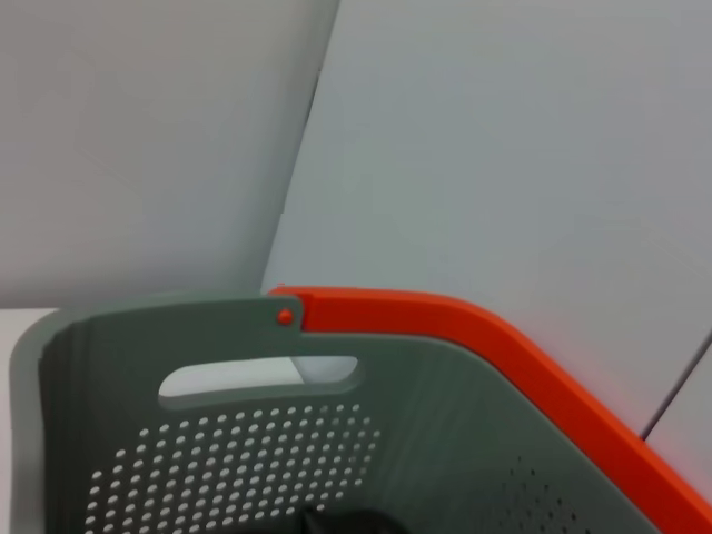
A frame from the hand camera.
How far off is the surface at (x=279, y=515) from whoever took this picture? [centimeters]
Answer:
42.7 cm
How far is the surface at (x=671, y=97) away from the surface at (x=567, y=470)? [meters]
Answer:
0.199 m
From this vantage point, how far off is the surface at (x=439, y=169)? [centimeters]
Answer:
47.9 cm
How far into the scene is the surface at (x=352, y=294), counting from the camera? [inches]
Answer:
14.3 in
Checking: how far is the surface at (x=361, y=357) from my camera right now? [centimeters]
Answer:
38.4 cm
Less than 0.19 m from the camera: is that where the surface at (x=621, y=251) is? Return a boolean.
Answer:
False
